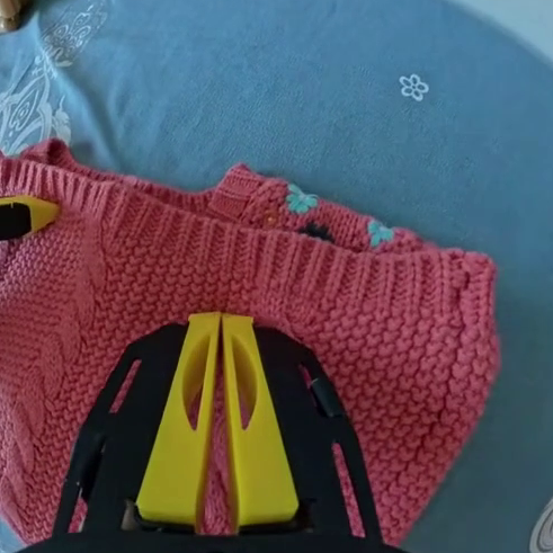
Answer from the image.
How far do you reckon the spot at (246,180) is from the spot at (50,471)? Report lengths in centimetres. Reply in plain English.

approx 26.4 cm

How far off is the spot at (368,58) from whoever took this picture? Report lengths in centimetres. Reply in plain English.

It's roughly 24.2 cm from the lens.

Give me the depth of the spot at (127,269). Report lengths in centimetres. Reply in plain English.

I'd estimate 20.4 cm.

